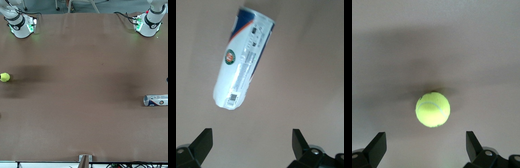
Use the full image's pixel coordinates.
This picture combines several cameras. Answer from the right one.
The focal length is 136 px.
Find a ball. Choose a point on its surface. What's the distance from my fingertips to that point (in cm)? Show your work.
Where the fingertips would meet: pixel (426, 133), depth ≈ 16.4 cm
Ball: pixel (432, 109), depth ≈ 25.2 cm
Forward = object depth - fingertip depth = 25.2 - 16.4 = 8.8 cm
Right of the fingertips ≈ 0.7 cm
Down from the fingertips ≈ -1.3 cm
Distance = sqrt(forward^2 + right^2 + down^2) = sqrt(8.8^2 + 0.7^2 + (-1.3)^2) = 8.9 cm
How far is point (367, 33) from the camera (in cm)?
23.6
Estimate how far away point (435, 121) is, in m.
0.255
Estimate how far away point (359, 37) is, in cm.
23.9
